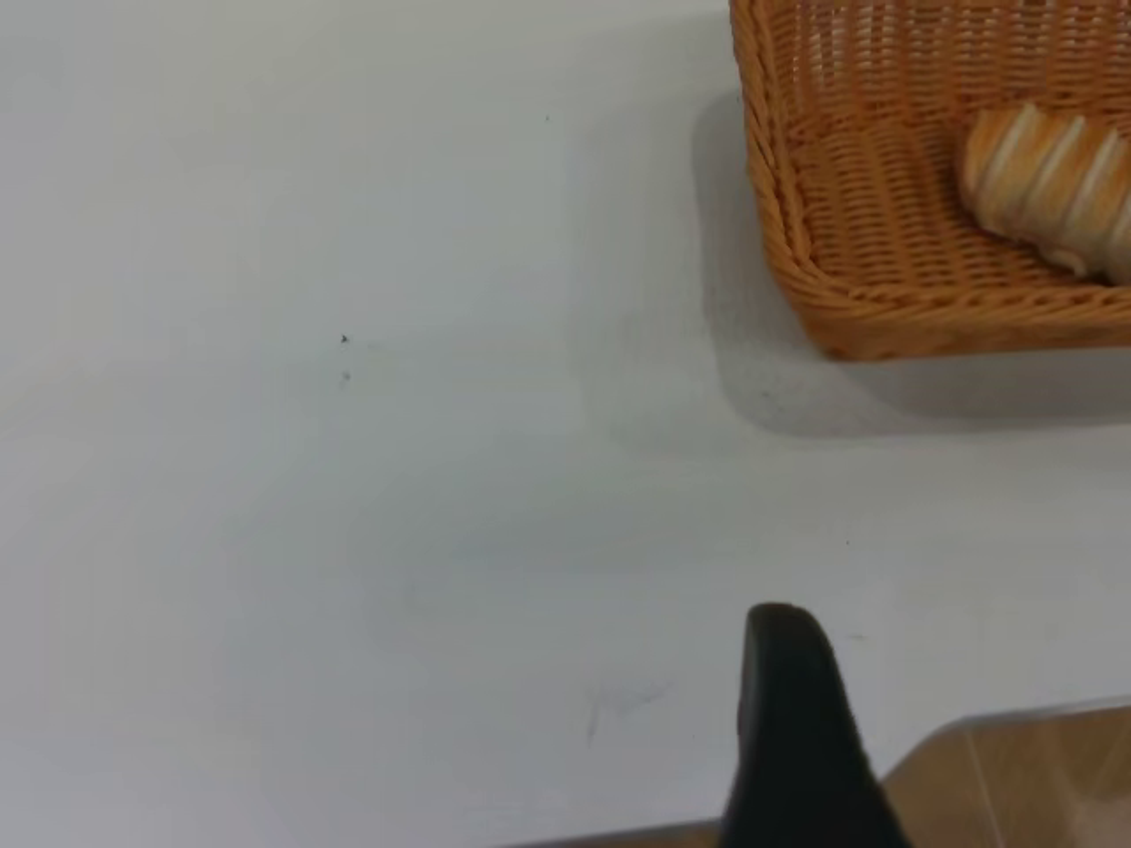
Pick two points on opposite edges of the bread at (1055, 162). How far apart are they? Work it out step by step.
Actual size: about 6.0 cm
Opposite edges: (1038, 251), (1066, 114)
Size in the image = sqrt((1066 - 1038)^2 + (251 - 114)^2) = 140 px
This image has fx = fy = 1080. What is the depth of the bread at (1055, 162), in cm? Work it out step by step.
Distance from the camera = focal length * actual size / size in the image = 1080 * 6.0 / 140 = 46.3 cm
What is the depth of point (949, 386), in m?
0.495
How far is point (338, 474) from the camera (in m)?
0.483
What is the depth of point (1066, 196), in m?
0.469
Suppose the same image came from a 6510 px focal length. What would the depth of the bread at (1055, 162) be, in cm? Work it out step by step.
Distance from the camera = focal length * actual size / size in the image = 6510 * 6.0 / 140 = 279.0 cm
